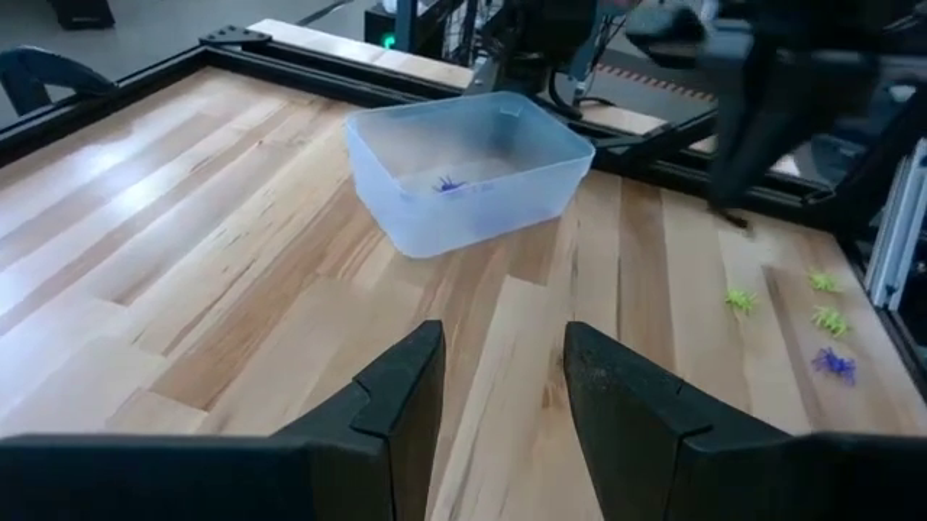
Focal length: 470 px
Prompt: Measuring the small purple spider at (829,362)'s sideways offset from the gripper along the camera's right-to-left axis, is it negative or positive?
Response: Negative.

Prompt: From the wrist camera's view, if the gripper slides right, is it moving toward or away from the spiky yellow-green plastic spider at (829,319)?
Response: Toward.

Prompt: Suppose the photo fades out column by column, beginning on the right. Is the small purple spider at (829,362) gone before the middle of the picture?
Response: Yes.

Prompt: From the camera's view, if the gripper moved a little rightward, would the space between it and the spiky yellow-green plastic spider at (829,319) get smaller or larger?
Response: Smaller.

